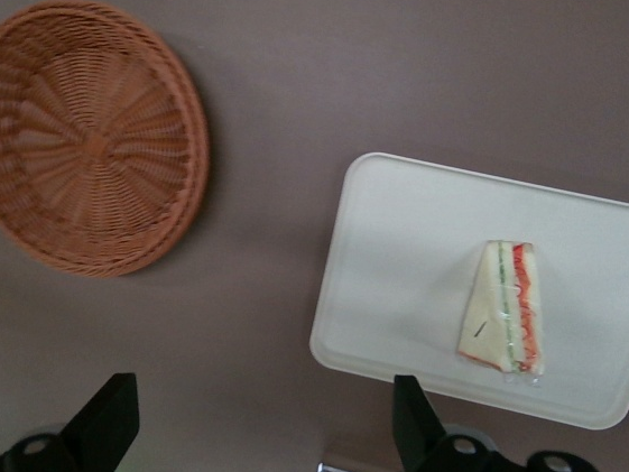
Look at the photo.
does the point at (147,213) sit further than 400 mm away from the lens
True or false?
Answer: true
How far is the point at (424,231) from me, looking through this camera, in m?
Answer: 0.496 m
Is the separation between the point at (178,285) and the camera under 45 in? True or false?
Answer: true
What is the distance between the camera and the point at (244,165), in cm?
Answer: 50.2 cm
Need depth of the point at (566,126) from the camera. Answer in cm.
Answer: 46.1 cm
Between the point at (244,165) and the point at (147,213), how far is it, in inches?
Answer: 5.1 in
